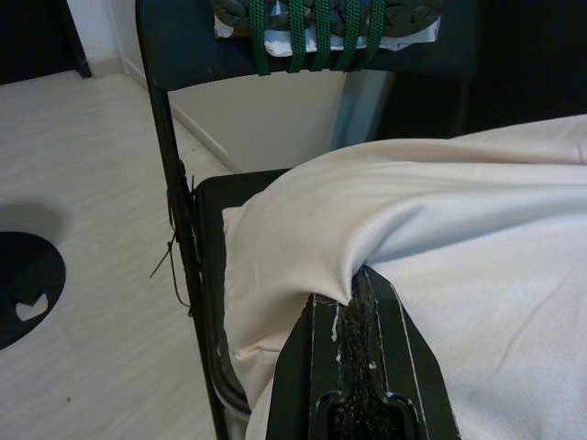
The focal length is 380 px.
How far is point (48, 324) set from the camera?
0.82 meters

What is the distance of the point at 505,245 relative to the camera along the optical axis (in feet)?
0.39

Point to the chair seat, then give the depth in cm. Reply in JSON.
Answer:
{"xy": [210, 196], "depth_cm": 58.4}

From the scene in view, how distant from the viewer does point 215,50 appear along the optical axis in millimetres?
407

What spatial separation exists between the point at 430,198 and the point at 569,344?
0.05m

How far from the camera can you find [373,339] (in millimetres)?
75

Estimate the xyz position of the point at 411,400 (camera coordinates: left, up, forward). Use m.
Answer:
(-0.019, -0.031, 0.064)

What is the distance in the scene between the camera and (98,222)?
3.201 ft

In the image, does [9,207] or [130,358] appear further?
[9,207]

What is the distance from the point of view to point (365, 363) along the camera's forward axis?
0.235 ft

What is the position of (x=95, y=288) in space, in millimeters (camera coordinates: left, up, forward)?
(476, -159, 877)

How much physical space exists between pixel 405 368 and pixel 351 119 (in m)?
0.71

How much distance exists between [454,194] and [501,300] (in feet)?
0.11

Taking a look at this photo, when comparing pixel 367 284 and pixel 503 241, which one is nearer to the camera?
pixel 367 284

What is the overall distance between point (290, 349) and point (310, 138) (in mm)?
745

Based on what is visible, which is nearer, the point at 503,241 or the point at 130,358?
the point at 503,241

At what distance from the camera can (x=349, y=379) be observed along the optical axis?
2.77 inches

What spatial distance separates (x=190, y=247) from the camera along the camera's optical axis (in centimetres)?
50.2
